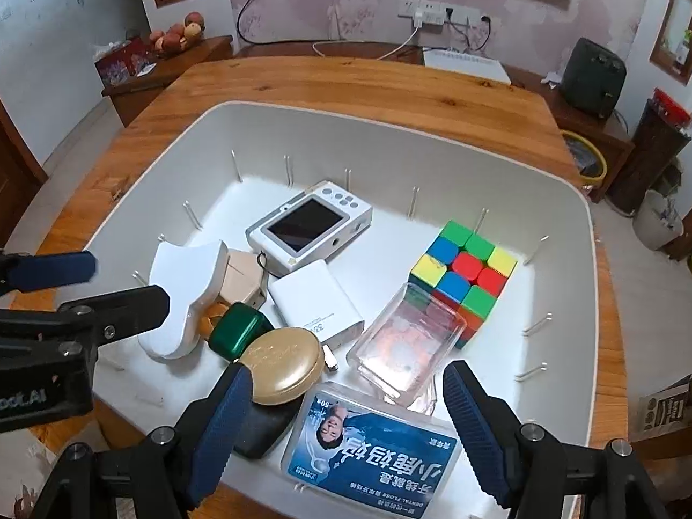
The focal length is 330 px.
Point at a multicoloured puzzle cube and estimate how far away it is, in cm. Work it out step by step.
Position in the image: (461, 270)
Endpoints: (424, 254), (493, 308)
Size in pixels = sqrt((493 - 424)^2 + (308 - 254)^2) = 88 px
True size: about 5.3 cm
Distance = focal length * true size / size in pixels = 330 * 5.3 / 88 = 19.9 cm
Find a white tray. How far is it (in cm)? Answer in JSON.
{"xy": [458, 180], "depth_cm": 23.2}
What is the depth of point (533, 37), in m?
0.950
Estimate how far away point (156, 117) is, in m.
0.395
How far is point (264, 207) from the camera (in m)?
0.288
